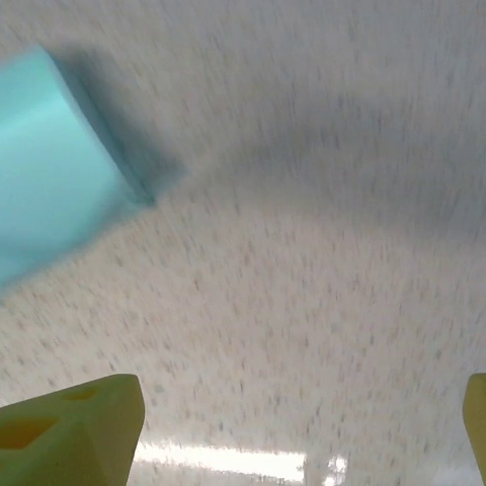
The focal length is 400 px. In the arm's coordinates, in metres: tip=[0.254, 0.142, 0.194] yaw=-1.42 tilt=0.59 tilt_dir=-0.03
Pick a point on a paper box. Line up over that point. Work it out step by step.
Paper box: pixel (43, 172)
Spot straight below the gripper: (270, 328)
Error right in the image ≈ -0.151 m
Error up in the image ≈ 0.105 m
Image right, in the arm's axes = (cos(yaw), sin(yaw)) = (cos(-1.42), sin(-1.42)) = (0.150, -0.989)
Image up, in the arm's axes = (-sin(yaw), cos(yaw)) = (0.989, 0.150)
Move = error right × image right + error up × image up = -0.151 × (0.150, -0.989) + 0.105 × (0.989, 0.150) = (0.081, 0.165) m
New position = tip + move = (0.254, 0.142) + (0.081, 0.165) = (0.335, 0.307) m
Length of the move = √(0.081² + 0.165²) = 0.184 m
Lined up before moving (within 0.02 m)? 0.184 ≥ 0.02, so no
